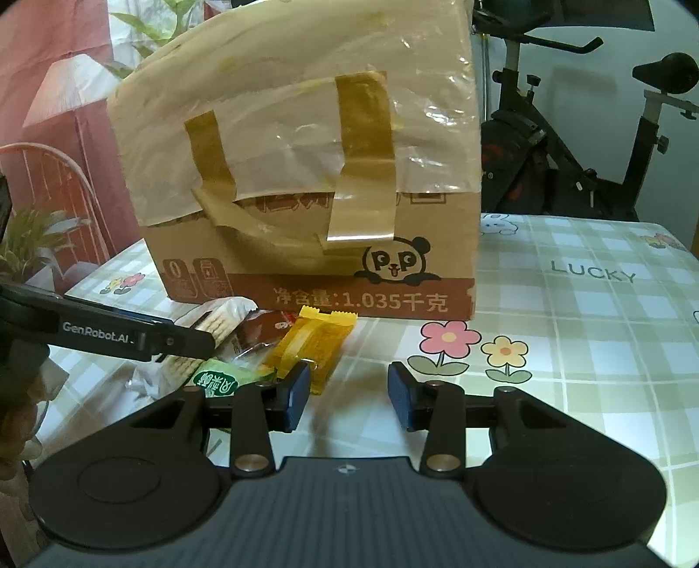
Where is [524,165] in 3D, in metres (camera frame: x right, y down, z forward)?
(0.658, -0.457, 1.018)

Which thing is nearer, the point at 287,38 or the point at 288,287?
the point at 287,38

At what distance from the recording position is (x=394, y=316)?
225 mm

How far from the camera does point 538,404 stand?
0.074 meters

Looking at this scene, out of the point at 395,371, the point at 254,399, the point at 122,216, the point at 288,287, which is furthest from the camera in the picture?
the point at 122,216

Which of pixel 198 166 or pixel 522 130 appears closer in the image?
pixel 198 166

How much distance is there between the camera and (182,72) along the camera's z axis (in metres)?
0.159

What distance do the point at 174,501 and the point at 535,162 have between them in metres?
1.273

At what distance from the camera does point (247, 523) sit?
0.130ft

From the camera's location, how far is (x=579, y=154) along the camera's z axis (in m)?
0.981

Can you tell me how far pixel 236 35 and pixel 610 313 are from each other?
312 millimetres

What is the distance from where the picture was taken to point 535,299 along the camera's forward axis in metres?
0.217

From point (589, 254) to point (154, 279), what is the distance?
0.499 meters

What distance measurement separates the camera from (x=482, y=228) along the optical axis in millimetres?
335

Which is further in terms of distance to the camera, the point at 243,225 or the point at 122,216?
the point at 122,216

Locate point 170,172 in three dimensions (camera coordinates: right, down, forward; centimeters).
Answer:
(-13.3, -8.7, 20.9)

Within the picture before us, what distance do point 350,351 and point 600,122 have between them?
1320 mm

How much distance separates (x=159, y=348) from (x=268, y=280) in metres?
0.100

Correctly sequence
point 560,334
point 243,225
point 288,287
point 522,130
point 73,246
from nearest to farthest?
point 243,225, point 560,334, point 288,287, point 73,246, point 522,130

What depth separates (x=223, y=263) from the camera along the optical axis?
0.807 ft

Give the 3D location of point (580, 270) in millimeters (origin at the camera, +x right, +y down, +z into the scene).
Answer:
(210, -17, 238)

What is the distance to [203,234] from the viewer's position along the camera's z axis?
0.234 metres

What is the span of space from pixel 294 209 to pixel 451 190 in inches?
3.79
